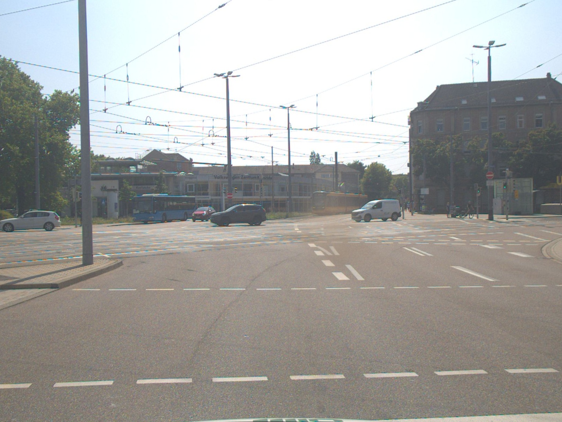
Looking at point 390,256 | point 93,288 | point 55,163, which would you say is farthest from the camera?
point 55,163

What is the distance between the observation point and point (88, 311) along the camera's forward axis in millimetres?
8428

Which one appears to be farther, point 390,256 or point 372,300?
point 390,256

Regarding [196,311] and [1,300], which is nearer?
[196,311]

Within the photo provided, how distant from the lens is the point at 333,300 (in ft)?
32.2

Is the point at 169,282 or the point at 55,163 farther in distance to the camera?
the point at 55,163

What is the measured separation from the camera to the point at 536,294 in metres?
10.5

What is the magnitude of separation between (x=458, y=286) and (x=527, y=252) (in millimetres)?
9619

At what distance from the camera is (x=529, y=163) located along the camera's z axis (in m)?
78.6

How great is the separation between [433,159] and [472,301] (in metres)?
72.2

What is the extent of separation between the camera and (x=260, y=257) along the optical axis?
693 inches

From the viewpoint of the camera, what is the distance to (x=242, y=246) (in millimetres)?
21397

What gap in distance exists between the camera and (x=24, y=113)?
65.6 meters

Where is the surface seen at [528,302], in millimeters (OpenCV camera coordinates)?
(4157, 1465, 9633)

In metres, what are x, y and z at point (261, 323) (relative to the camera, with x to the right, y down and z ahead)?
(-0.27, 1.45, 7.70)

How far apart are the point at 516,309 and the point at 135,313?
5817mm

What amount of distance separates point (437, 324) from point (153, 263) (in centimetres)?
970

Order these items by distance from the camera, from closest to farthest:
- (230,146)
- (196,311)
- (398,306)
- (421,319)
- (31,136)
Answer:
(421,319)
(196,311)
(398,306)
(230,146)
(31,136)

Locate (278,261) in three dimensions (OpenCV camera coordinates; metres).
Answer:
(-0.07, 1.39, 16.40)

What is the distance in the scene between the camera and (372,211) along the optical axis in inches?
1950

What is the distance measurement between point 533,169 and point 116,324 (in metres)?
80.2

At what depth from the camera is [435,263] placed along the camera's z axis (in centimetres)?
1614

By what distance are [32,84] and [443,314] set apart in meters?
81.6
